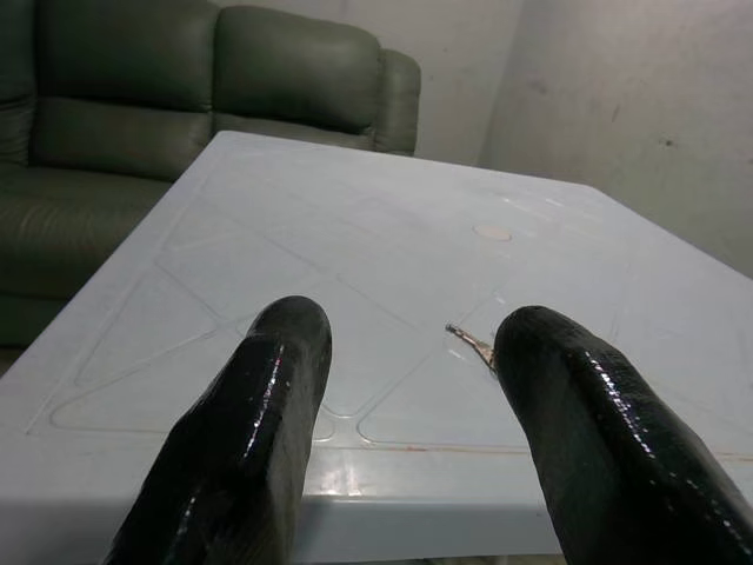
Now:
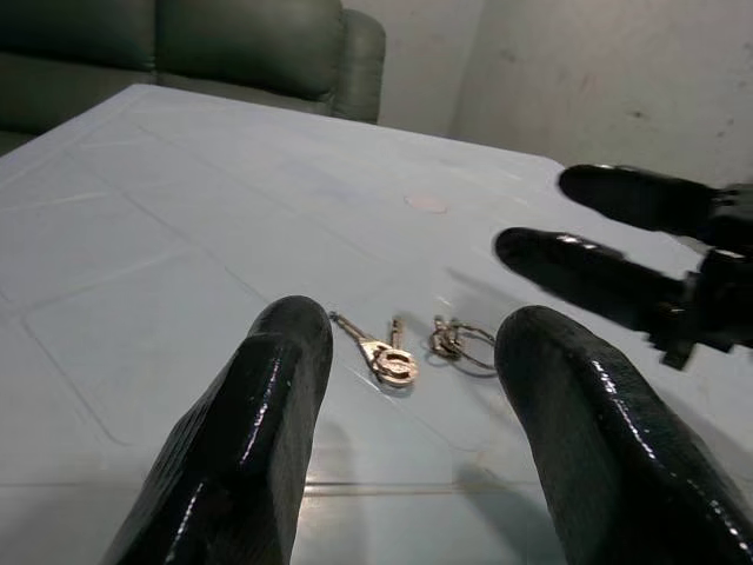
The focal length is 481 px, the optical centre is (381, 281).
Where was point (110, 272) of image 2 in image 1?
[277, 295]
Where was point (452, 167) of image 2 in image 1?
[504, 198]
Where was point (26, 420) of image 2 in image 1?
hidden
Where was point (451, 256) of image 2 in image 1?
[525, 278]
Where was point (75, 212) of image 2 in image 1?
[229, 248]
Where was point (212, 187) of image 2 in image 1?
[318, 224]
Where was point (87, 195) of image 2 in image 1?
[231, 234]
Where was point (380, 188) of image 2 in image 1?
[450, 220]
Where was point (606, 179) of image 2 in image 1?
moved
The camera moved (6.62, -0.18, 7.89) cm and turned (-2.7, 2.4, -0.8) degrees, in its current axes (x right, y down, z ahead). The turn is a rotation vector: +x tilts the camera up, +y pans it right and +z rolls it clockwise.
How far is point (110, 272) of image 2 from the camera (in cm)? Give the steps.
In image 1: (277, 295)
Lens distortion: small
Without the rotation = (277, 295) rotated by (2.7, -2.4, 0.8) degrees = (256, 271)
Parallax in x = 256 - 110 = 146 px
Pixels from centre = 256 - 381 = -125 px
Depth = (focal length * move right - pixels from centre * move ahead) / parallax = (481 * 6.62 - (-125) * 7.89) / 146 = (3184.22 - (-986.25)) / 146 = 4170.47 / 146 = 28.6 cm
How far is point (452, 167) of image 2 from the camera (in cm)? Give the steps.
In image 1: (504, 198)
Lens distortion: small
Without the rotation = (504, 198) rotated by (2.7, -2.4, 0.8) degrees = (485, 177)
Parallax in x = 485 - 452 = 33 px
Pixels from centre = 485 - 381 = 104 px
Depth = (focal length * move right - pixels from centre * move ahead) / parallax = (481 * 6.62 - 104 * 7.89) / 33 = (3184.22 - 820.56) / 33 = 2363.66 / 33 = 71.6 cm
